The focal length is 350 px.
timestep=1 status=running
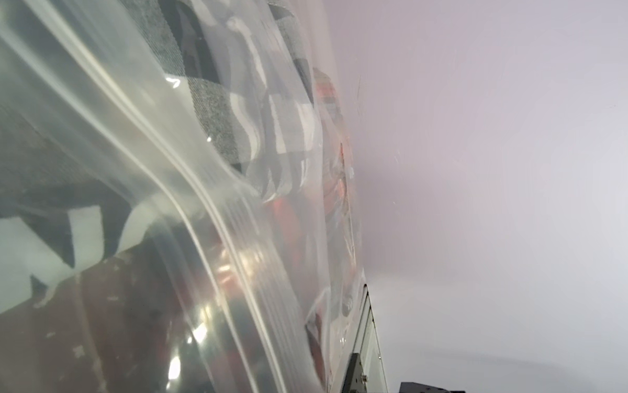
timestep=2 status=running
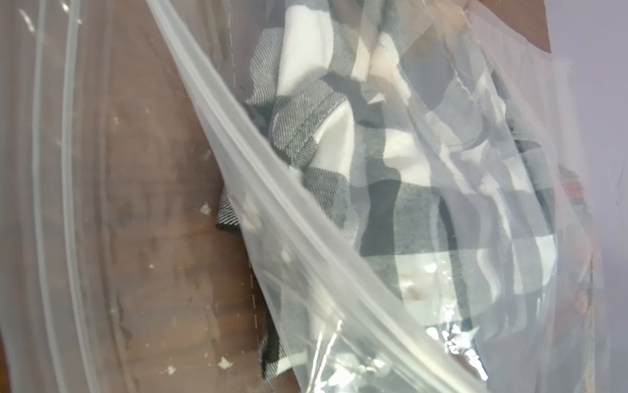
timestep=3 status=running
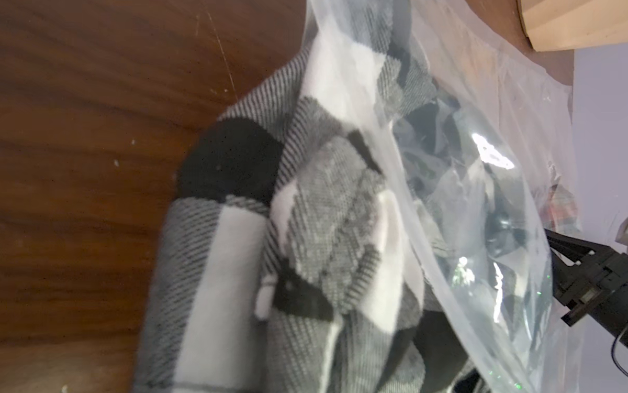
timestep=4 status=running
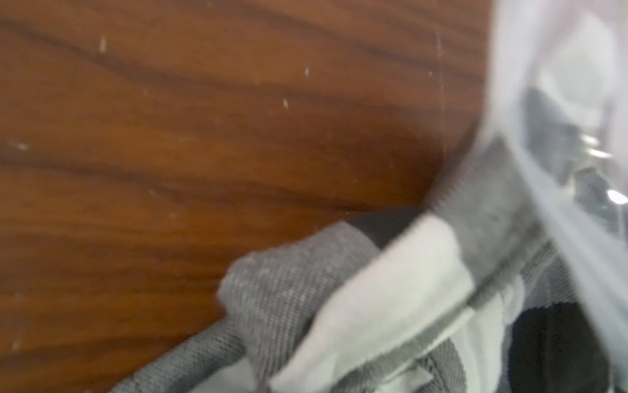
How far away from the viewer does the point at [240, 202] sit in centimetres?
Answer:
9.1
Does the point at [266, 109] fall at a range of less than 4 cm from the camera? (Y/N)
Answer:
N
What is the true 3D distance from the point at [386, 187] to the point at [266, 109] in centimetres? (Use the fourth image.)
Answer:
5.1
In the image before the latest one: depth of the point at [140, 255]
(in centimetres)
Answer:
13.1
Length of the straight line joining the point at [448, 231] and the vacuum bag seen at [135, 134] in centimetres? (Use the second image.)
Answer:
17.1
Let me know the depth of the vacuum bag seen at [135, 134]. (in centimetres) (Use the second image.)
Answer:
13.4
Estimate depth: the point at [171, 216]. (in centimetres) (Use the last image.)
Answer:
8.1
